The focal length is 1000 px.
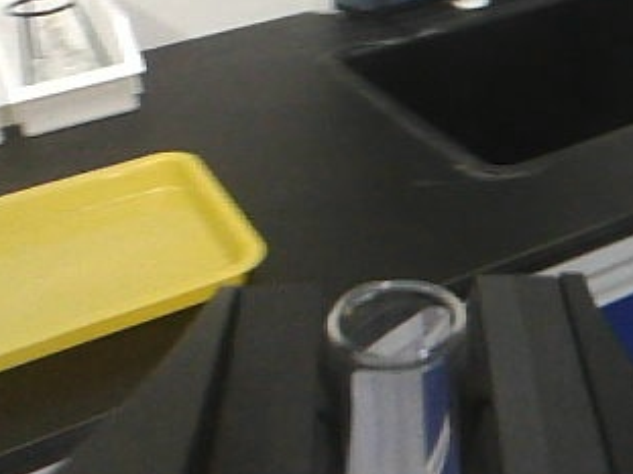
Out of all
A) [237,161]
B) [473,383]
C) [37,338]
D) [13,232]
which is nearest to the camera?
[473,383]

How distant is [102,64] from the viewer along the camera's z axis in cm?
124.8

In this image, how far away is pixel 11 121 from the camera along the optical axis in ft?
3.862

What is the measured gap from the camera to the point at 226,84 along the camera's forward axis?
1243mm

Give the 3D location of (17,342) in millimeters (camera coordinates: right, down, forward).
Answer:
(-216, 75, 772)

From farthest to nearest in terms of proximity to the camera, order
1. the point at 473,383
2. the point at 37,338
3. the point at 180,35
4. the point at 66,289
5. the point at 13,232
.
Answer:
the point at 180,35 > the point at 13,232 > the point at 66,289 > the point at 37,338 > the point at 473,383

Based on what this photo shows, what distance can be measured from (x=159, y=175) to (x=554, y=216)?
0.389 metres

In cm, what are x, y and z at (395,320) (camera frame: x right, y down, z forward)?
(0.9, 1.0, 11.7)

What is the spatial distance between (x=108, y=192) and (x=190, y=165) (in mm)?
82

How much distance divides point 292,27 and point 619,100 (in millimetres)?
515

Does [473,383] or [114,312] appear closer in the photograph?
[473,383]

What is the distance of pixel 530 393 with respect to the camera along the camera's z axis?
0.324 ft

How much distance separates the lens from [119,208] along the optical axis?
3.246ft

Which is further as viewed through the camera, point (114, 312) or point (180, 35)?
point (180, 35)

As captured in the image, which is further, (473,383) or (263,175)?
(263,175)

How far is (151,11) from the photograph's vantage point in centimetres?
137.8

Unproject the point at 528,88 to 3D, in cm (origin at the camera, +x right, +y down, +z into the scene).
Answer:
(30.4, -21.1, 141.4)

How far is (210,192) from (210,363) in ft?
2.732

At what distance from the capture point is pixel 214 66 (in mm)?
1308

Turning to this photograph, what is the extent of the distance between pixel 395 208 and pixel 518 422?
2.718ft

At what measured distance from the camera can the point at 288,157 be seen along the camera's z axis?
1.040m

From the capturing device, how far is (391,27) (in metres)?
1.352

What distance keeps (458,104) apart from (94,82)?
50.2 centimetres
